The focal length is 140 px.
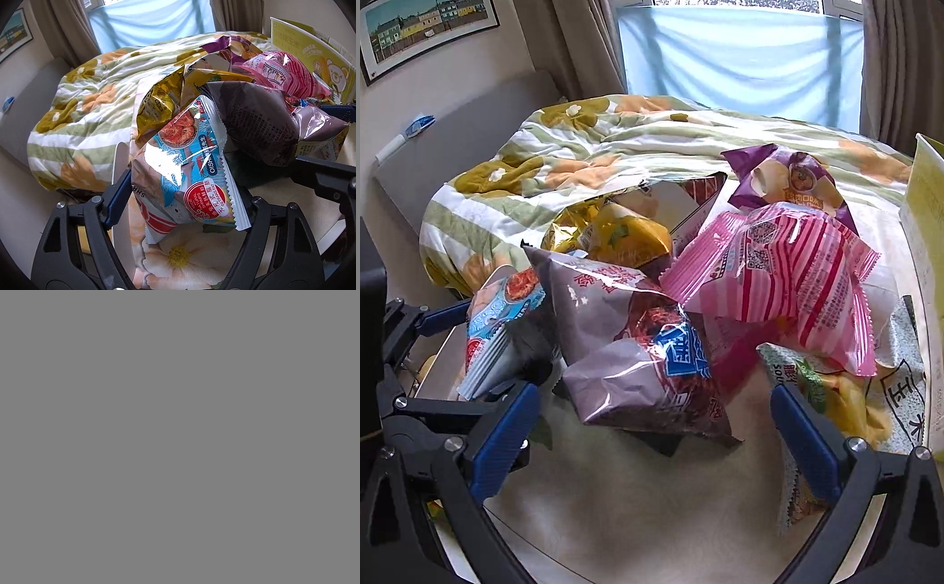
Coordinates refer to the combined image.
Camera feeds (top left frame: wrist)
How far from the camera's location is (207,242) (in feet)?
0.352

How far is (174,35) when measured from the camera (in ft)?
3.461

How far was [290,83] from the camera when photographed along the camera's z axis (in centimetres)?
10.4

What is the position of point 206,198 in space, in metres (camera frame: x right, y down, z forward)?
(0.016, 0.035, 0.072)

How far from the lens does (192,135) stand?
0.095m

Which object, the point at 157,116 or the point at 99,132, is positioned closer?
the point at 157,116

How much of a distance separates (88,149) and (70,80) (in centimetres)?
63.8

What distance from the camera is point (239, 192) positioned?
77 millimetres

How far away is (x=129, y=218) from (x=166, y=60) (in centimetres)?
79.8

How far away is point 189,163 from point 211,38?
991 millimetres

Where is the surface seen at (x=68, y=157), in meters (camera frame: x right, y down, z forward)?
(-0.507, 0.096, 0.478)

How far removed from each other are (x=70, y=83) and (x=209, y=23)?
1.334 m

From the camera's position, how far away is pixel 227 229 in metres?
0.111

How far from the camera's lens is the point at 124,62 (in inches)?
30.55

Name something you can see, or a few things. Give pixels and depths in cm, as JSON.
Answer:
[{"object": "blue Oishi shrimp-cracker bag", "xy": [187, 169], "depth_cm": 8.4}]

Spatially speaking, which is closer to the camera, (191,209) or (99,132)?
(191,209)

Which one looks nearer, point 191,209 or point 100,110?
point 191,209

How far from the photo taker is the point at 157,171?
0.088 m
